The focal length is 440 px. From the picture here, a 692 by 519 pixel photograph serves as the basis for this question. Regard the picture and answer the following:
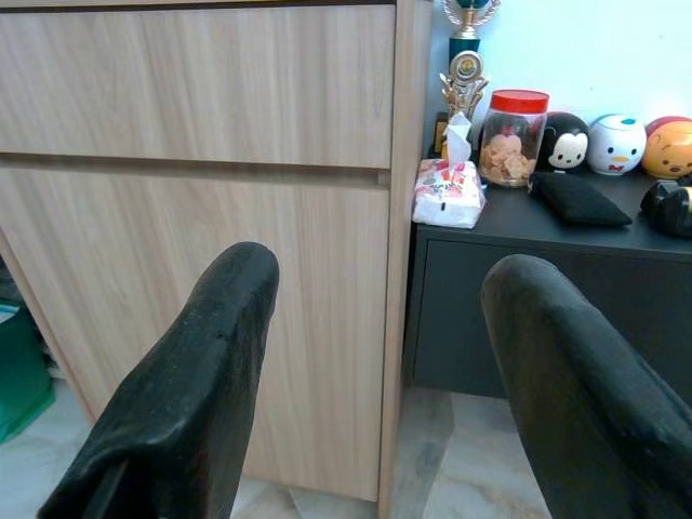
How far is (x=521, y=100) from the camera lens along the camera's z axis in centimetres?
72.5

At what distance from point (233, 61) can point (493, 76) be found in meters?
0.65

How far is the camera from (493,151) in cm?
78.4

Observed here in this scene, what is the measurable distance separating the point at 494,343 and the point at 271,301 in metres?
0.05

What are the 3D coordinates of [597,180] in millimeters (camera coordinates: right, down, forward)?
(481, -145, 820)

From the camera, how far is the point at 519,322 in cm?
8.7

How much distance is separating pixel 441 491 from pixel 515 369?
0.90 meters

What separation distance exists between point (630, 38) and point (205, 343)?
1.03 metres

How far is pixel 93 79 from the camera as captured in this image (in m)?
0.47

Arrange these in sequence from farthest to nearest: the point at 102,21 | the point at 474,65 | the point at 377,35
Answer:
1. the point at 474,65
2. the point at 102,21
3. the point at 377,35

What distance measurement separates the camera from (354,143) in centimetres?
44.3

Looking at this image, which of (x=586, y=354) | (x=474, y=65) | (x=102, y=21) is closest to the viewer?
(x=586, y=354)

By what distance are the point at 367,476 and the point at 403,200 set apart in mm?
496

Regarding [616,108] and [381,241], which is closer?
[381,241]

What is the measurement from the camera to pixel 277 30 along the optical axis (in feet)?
1.32

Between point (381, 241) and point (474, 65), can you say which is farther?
point (474, 65)

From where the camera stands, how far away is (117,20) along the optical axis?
430mm

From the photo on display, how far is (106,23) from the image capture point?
43.4cm

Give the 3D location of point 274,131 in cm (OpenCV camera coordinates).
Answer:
(-7.1, -13.0, 45.5)

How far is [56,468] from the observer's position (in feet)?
3.01

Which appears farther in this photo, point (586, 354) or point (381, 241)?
point (381, 241)

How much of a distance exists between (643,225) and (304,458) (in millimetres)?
662

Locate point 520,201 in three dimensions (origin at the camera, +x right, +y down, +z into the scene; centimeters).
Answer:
(30.1, -9.4, 73.9)
